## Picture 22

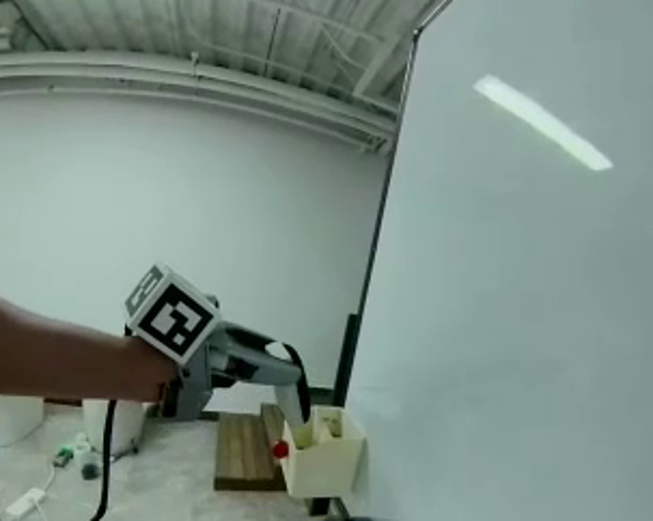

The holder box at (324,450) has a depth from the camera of 0.39 m.
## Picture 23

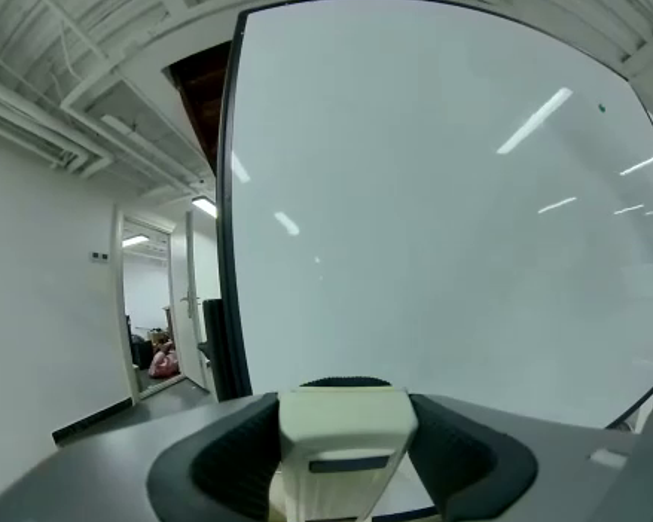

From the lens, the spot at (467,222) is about 0.23 m away.
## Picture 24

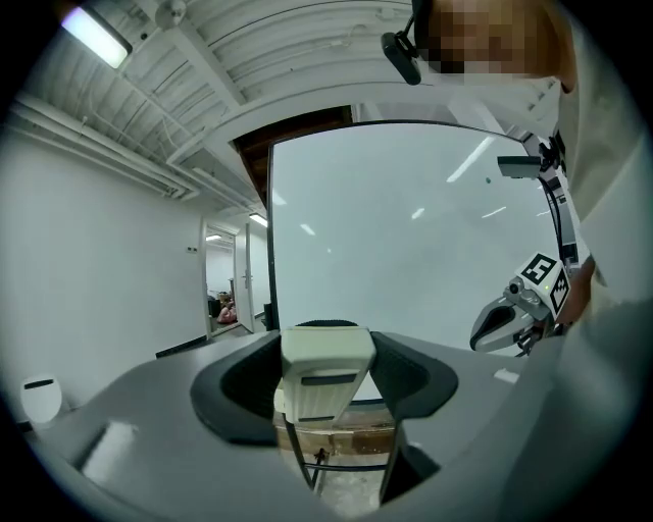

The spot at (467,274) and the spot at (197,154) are 2.65 m apart.
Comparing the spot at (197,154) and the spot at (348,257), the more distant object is the spot at (197,154).
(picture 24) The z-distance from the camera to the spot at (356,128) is 0.44 m.
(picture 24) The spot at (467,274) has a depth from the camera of 0.34 m.
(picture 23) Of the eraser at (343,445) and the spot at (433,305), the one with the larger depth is the spot at (433,305).
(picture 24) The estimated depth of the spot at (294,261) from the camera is 0.42 m.
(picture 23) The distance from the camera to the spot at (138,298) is 3.21 m.
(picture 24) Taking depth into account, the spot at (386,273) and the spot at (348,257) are 0.11 m apart.
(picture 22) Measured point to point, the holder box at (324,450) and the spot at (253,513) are 1.47 m apart.
